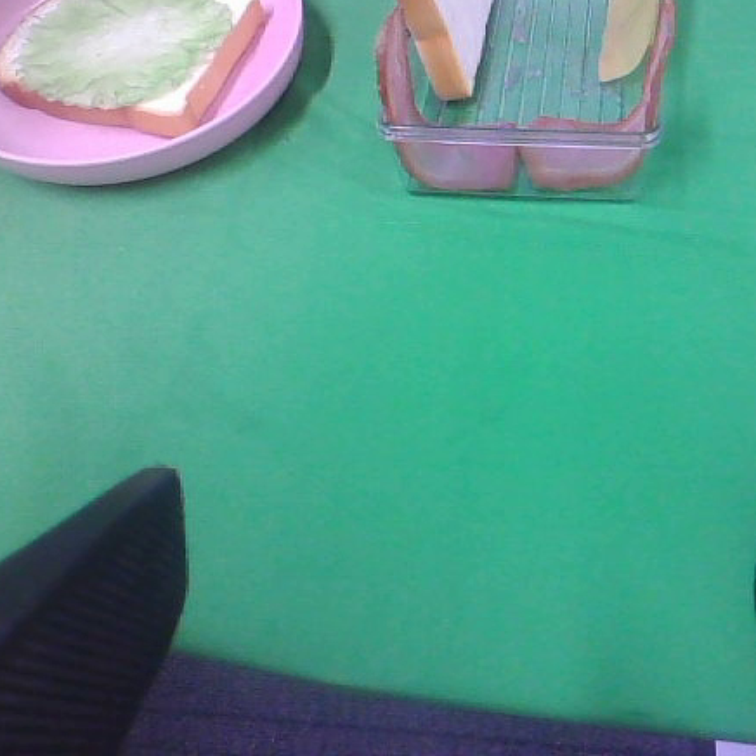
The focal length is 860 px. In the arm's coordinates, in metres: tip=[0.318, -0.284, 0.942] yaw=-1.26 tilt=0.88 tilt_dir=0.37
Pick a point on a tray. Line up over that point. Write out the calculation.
Tray: at (521, 160)
Spot straight below the gripper: (508, 694)
Gap right in the picture ≈ 0.011 m
Gap up in the picture ≈ 0.237 m
Picture right, in the arm's axes = (cos(yaw), sin(yaw)) = (cos(-1.26), sin(-1.26)) = (0.306, -0.952)
Picture up, in the arm's axes = (-sin(yaw), cos(yaw)) = (0.952, 0.306)
Move = gap right * picture right + gap up * picture up = 0.011 * (0.306, -0.952) + 0.237 * (0.952, 0.306) = (0.229, 0.062) m
Goal = tip + move = (0.318, -0.284) + (0.229, 0.062) = (0.547, -0.222) m
Length of the move = sqrt(0.229^2 + 0.062^2) = 0.237 m
Lined up to begin with (within 0.02 m)? 0.237 >= 0.02, so no
